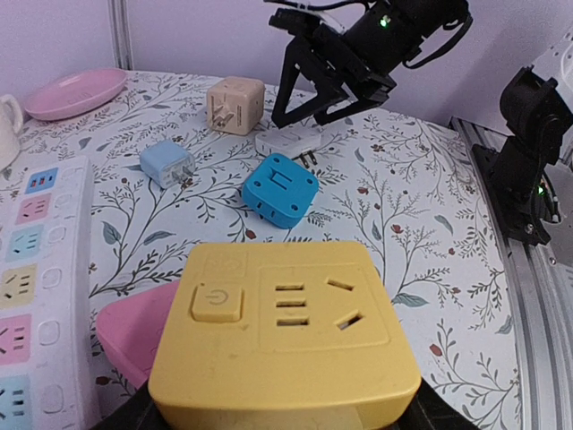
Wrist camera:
| the yellow adapter at 285,322 from gripper fingertips | 33 mm |
| the pink block at 134,331 forward separation from fingertips along the approach axis | 20 mm |
| the pink block at 134,331 horizontal side vs hand | left |
